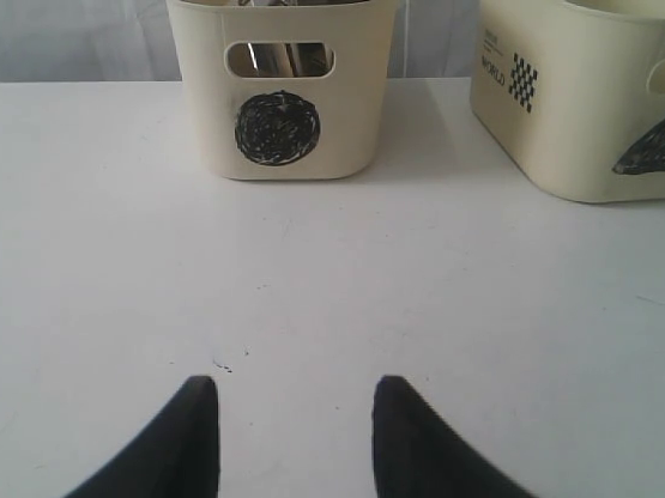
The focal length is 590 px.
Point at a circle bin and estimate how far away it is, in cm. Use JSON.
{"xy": [296, 126], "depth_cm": 46.0}
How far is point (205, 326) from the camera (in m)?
0.36
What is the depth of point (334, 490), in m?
0.27
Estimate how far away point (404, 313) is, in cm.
36.7
